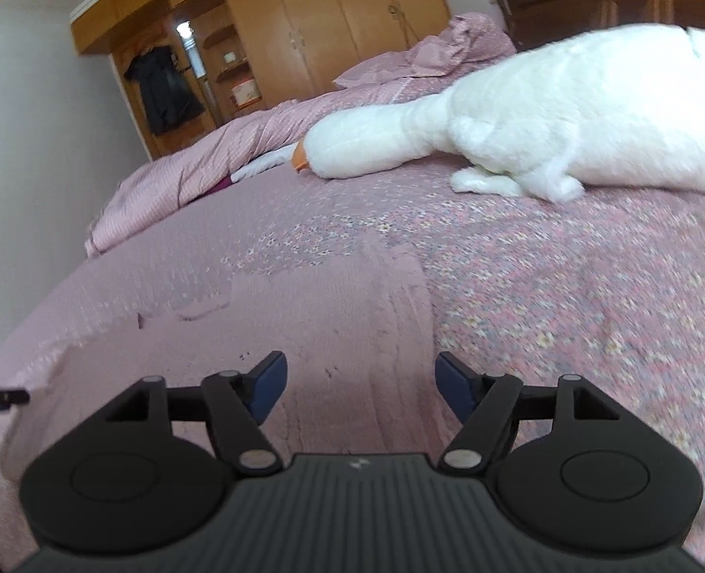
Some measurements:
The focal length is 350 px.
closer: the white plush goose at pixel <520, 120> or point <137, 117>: The white plush goose at pixel <520, 120>.
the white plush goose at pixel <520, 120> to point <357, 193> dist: 0.9 feet.
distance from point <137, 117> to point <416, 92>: 11.0 feet.
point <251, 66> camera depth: 7.5 feet.
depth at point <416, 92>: 3.3 feet.
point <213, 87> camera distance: 9.0 feet.
